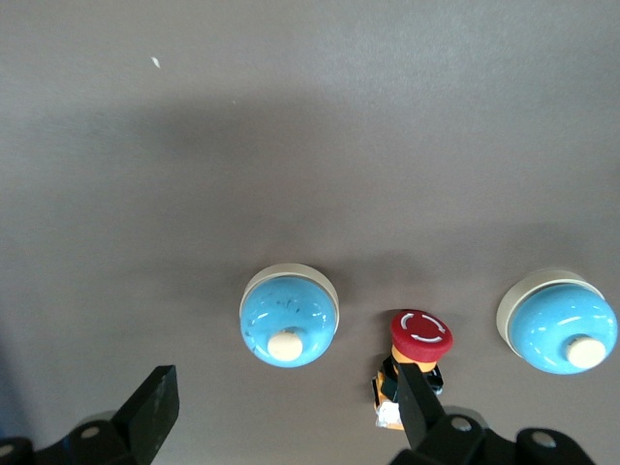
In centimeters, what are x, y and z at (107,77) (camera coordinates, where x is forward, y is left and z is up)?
(20.4, 11.3, 8.6)

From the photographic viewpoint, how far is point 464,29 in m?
0.192

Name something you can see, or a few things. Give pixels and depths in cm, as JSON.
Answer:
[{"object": "red-capped push button", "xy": [420, 334], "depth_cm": 22.7}]

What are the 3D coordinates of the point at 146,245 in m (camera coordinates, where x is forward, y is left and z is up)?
(0.238, 0.105, -0.007)

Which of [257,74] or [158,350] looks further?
[158,350]

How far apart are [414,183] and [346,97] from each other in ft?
0.208

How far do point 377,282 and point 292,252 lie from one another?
0.059 metres

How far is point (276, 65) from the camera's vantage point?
0.200 m

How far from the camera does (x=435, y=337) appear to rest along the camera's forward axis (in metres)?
0.226

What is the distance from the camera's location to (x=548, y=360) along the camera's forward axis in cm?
22.2

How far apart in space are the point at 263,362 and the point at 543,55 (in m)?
0.254

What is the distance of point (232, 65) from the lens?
200mm

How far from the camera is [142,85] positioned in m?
0.205

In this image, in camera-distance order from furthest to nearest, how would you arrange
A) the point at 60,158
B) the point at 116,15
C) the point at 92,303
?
the point at 92,303 → the point at 60,158 → the point at 116,15

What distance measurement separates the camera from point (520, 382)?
0.270 metres

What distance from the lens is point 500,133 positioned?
0.688 feet

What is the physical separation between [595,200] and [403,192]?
0.377ft

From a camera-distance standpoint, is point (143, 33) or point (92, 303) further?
point (92, 303)
